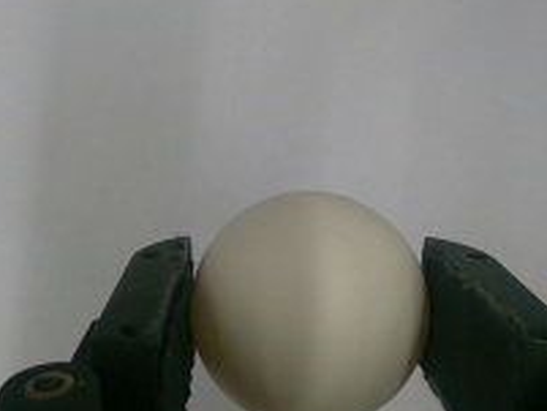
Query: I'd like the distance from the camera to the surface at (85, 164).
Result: about 241 millimeters
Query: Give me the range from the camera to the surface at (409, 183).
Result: about 221 millimeters
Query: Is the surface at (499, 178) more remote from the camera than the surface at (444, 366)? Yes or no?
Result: yes
